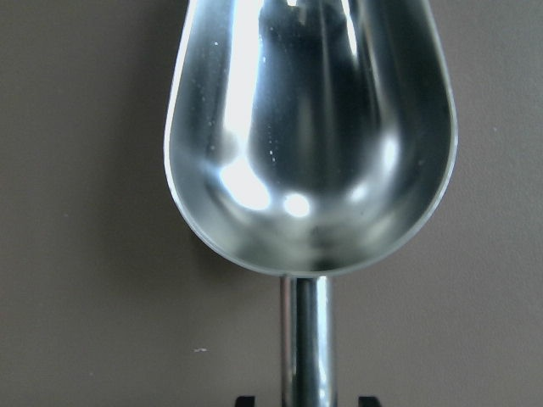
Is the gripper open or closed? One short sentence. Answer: The gripper looks open, with its two dark tips apart at the bottom edge.
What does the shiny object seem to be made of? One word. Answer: Metal
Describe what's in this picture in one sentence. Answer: A shiny, empty metal scoop with a round handle is seen over a plain grey-brown surface, with two dark gripper tips at the bottom edge.
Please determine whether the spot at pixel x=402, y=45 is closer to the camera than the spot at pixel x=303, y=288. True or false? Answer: false
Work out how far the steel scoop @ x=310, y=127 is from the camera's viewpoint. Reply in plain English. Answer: Depth: 14.3 centimeters.
